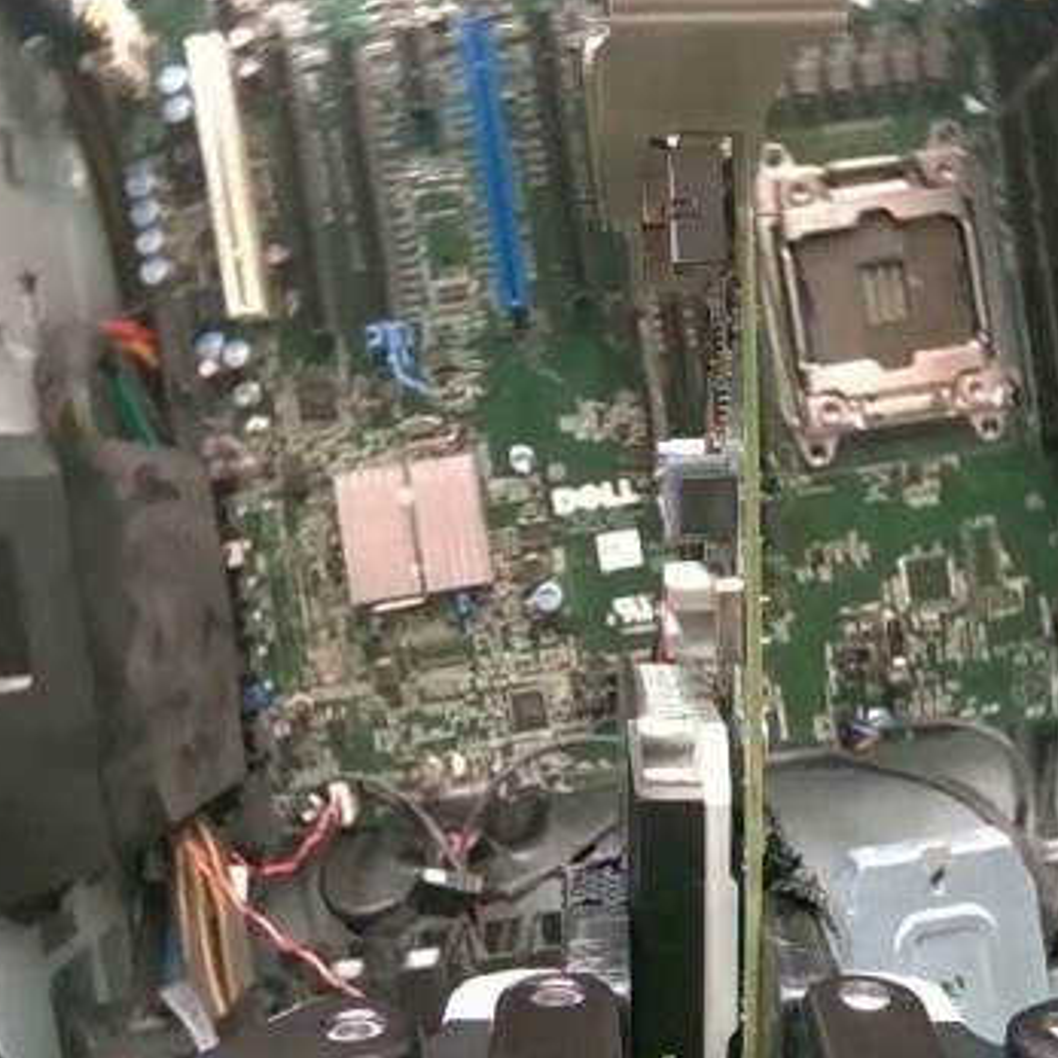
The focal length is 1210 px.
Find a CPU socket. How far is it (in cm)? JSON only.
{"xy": [882, 263], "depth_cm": 38.0}
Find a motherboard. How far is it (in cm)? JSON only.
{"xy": [440, 385], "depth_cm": 37.9}
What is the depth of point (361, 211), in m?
0.376
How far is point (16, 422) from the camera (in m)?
0.294
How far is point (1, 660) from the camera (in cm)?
24.9
